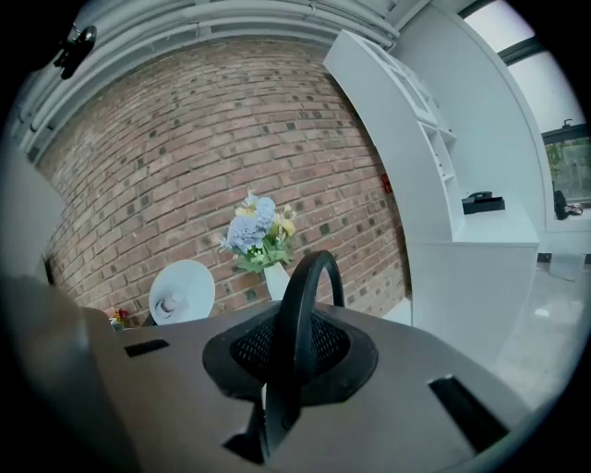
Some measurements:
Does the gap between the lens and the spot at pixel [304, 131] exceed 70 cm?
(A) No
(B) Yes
(A)

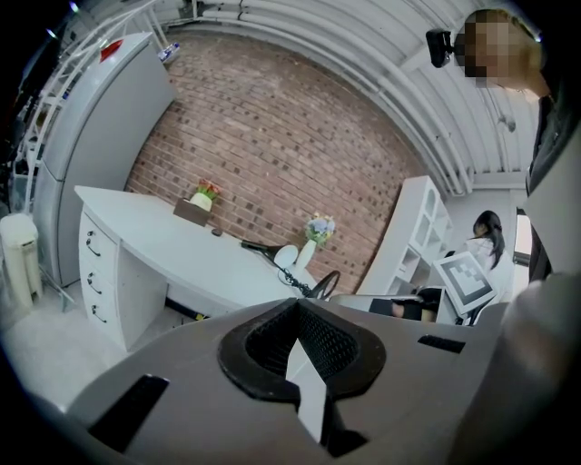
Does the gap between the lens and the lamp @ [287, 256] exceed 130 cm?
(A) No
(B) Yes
(A)

